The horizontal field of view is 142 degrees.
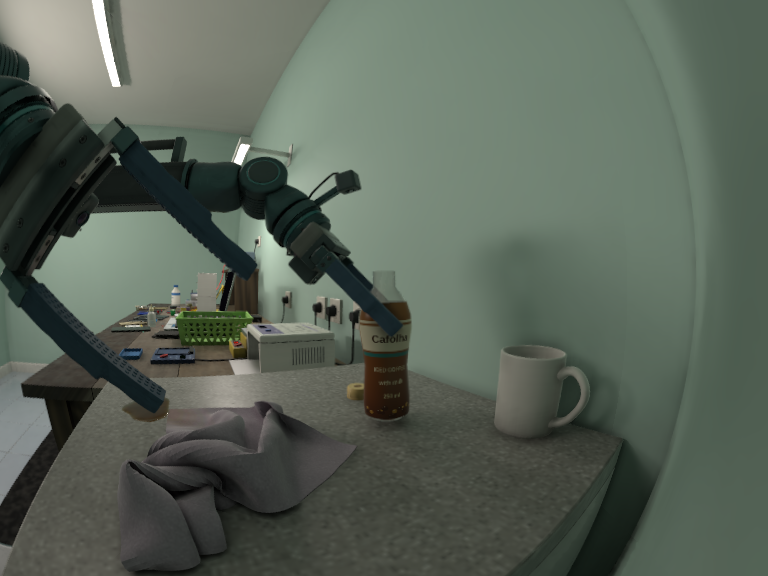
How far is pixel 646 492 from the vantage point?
21.4 cm

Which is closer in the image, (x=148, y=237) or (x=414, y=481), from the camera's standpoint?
(x=414, y=481)

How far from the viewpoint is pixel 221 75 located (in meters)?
1.724

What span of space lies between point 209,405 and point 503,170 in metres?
0.534

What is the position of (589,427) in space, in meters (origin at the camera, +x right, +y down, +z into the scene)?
(0.254, 0.173, 0.298)

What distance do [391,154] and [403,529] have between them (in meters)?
0.682

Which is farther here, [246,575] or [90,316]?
[90,316]

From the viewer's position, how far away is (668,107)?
203 millimetres

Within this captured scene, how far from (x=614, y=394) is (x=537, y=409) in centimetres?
10.6

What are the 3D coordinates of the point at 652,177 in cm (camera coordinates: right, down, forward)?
(30.0, -12.3, 23.9)

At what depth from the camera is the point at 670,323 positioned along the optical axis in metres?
0.228

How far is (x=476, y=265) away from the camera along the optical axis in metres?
0.467

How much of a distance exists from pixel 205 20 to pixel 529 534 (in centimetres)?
231.6

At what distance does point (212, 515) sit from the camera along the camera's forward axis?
135 mm

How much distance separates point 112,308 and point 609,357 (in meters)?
3.371

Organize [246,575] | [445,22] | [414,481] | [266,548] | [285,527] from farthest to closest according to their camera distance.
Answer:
[445,22] > [414,481] > [285,527] > [266,548] > [246,575]

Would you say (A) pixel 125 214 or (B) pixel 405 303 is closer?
(B) pixel 405 303

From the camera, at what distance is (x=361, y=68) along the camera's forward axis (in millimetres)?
801

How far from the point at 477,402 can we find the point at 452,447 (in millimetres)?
142

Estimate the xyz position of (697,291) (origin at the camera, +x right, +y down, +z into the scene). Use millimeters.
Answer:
(271, 3, 170)

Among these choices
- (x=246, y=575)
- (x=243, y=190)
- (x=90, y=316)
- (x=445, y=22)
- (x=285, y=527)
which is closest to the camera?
(x=246, y=575)

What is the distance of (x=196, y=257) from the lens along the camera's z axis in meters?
2.614

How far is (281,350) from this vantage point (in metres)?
0.606
